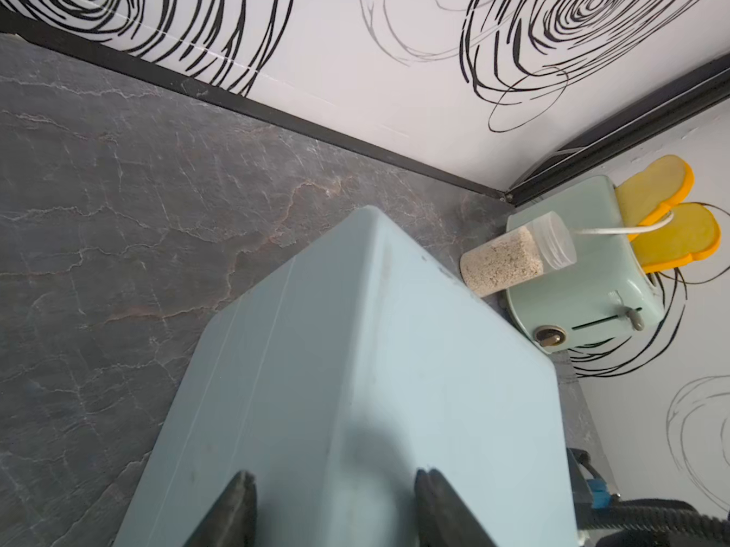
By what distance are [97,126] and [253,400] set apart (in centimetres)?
21.9

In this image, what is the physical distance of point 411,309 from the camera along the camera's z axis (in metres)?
0.12

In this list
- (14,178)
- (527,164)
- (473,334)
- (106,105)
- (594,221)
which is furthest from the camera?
(527,164)

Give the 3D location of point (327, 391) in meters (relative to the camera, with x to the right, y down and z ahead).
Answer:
(-0.011, 0.030, 0.098)

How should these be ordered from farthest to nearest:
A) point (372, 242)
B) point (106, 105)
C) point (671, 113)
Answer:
point (671, 113)
point (106, 105)
point (372, 242)

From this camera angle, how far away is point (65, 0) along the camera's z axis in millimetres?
247

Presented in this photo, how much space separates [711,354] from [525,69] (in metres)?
0.51

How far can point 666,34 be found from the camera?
1.739ft

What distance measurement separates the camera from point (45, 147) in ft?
0.68

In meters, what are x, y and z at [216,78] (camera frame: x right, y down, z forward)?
(-0.143, -0.174, 0.342)

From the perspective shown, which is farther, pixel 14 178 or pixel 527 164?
pixel 527 164

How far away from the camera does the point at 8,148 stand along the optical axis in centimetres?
19.3

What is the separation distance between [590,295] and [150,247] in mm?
490

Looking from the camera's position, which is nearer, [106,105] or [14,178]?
[14,178]

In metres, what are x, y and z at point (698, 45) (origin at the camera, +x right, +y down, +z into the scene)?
(0.478, -0.309, 0.574)

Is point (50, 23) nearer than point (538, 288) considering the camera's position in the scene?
Yes

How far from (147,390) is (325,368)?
15.6cm

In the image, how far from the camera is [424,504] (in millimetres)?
84

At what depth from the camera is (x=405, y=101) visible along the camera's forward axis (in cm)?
47.1

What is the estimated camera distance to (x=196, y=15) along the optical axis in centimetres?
29.1

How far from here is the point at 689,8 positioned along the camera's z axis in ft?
1.62

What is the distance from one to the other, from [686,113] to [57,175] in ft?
2.71

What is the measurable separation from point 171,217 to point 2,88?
0.369 ft
